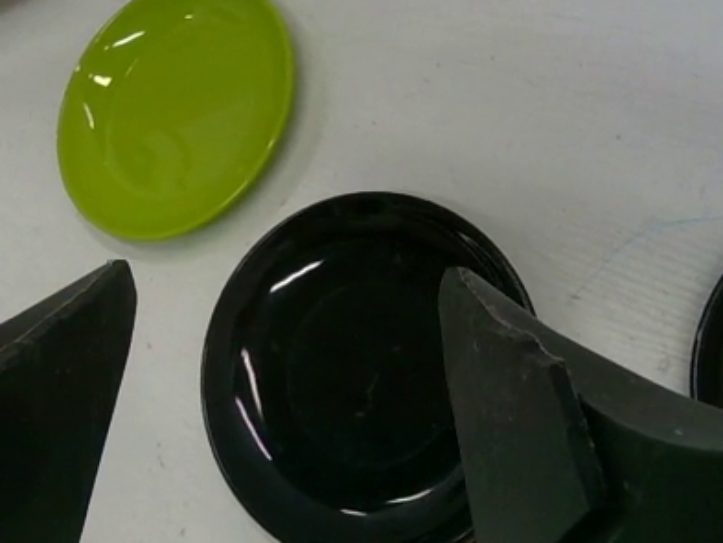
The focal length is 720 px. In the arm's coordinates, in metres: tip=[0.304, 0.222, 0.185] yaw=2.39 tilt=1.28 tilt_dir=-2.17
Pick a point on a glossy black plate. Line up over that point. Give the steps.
Glossy black plate: at (328, 418)
Spot straight below the gripper: (483, 376)
Offset right in the image ≈ -0.065 m
Offset up in the image ≈ -0.015 m
Image right, in the arm's axes = (cos(yaw), sin(yaw)) = (cos(2.39), sin(2.39)) = (-0.731, 0.683)
Image up, in the arm's axes = (-sin(yaw), cos(yaw)) = (-0.683, -0.731)
Move = offset right × image right + offset up × image up = -0.065 × (-0.731, 0.683) + (-0.015) × (-0.683, -0.731) = (0.058, -0.033) m
Target = tip + move = (0.304, 0.222) + (0.058, -0.033) = (0.362, 0.189) m
Distance to move = √(0.058² + (-0.033)²) = 0.067 m
Lined up to begin with (within 0.02 m)? 0.067 ≥ 0.02, so no
